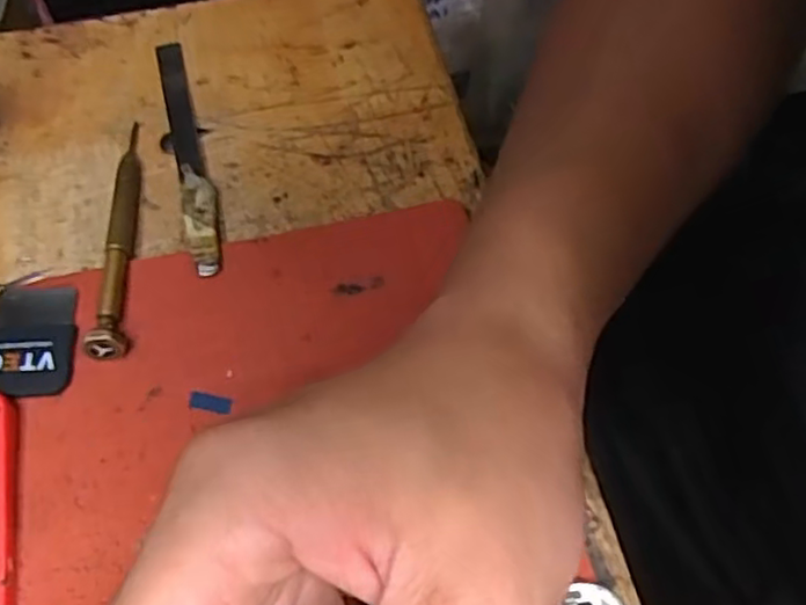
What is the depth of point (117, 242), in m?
0.278
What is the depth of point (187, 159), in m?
0.304
